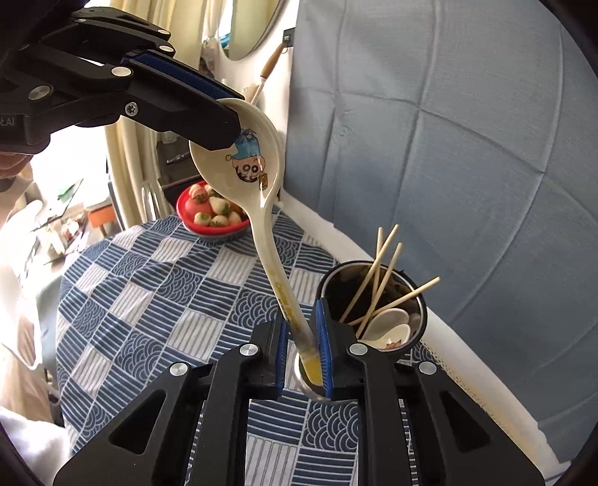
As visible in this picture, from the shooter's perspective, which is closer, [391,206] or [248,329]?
[248,329]

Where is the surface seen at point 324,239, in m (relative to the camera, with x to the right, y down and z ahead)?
(0.062, -0.020, 0.532)

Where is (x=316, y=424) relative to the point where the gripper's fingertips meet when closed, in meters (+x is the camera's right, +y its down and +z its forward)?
(0.022, 0.186, 0.099)

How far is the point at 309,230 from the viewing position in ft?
1.97

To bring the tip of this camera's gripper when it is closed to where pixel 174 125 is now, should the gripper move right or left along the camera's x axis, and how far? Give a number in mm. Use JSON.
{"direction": "left", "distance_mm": 41}

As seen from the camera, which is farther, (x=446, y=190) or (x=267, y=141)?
(x=446, y=190)

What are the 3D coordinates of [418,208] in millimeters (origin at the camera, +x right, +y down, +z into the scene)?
(196, -65, 336)

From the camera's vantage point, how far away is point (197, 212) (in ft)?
1.36

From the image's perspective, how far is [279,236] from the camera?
498mm

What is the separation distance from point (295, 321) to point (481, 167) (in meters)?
0.31

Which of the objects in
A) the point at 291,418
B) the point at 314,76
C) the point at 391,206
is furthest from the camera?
the point at 314,76

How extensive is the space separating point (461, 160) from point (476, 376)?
14.57 inches

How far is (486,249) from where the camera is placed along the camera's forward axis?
249 millimetres

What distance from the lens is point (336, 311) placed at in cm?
25.1

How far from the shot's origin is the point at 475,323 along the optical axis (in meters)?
0.28

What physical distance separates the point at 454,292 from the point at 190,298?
44.6 centimetres

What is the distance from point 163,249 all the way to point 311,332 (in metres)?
0.44

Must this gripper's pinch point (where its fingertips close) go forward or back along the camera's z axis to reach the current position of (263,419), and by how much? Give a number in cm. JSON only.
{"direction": "forward", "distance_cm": 9.8}

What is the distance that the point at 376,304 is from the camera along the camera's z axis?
0.782ft

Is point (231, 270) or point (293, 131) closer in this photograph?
point (231, 270)

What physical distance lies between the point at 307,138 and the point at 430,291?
436mm

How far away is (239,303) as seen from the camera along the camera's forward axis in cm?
36.3

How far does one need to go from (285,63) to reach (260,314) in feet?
2.03

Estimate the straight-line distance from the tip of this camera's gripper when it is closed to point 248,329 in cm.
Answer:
23.0

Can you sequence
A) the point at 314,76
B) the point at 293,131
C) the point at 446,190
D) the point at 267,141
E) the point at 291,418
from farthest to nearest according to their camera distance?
the point at 293,131 > the point at 314,76 > the point at 446,190 > the point at 291,418 > the point at 267,141

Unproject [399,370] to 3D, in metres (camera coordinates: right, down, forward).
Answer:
(0.036, 0.044, 0.068)

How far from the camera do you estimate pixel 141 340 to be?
0.910 ft
